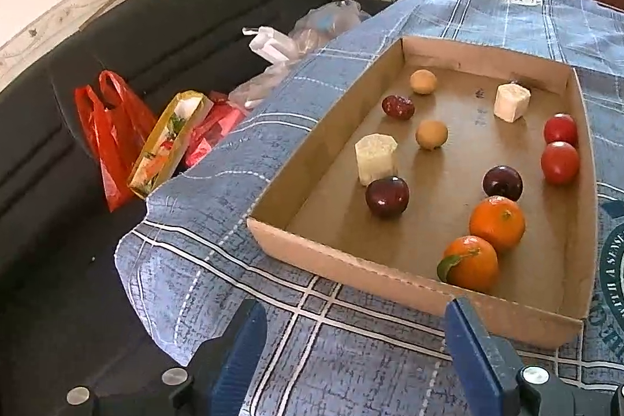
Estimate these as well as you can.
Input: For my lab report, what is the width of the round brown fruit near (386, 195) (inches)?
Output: 1.2 in.
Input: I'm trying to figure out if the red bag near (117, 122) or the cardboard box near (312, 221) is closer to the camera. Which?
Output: The cardboard box.
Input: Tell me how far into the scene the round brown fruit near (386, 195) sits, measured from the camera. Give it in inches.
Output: 9.2 in.
